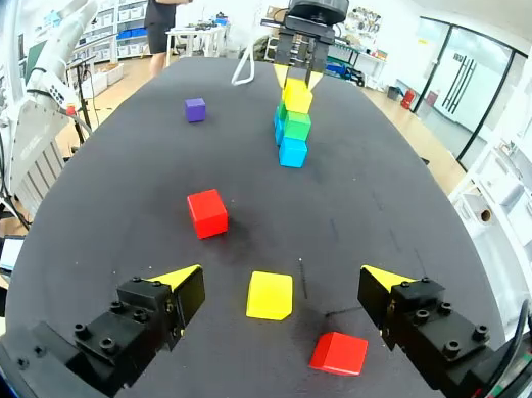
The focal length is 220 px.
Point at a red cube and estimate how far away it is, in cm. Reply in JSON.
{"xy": [208, 213], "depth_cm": 17.5}
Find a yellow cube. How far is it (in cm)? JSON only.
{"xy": [270, 290], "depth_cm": 14.2}
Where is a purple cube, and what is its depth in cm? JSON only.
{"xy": [195, 106], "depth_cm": 30.0}
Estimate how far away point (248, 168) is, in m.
0.27
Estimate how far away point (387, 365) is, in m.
0.13
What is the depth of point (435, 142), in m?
2.82
